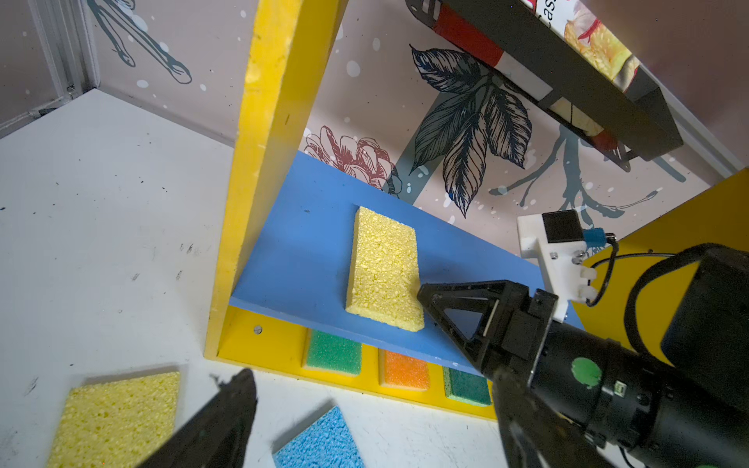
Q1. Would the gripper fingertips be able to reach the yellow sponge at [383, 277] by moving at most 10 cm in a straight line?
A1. no

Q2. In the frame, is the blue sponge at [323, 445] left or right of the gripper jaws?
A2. left

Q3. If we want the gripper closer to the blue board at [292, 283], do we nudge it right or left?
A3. left

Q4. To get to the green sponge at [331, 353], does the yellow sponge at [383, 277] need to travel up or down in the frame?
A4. down

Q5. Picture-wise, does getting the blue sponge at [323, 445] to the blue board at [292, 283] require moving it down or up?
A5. up

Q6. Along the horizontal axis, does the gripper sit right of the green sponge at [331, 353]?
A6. yes

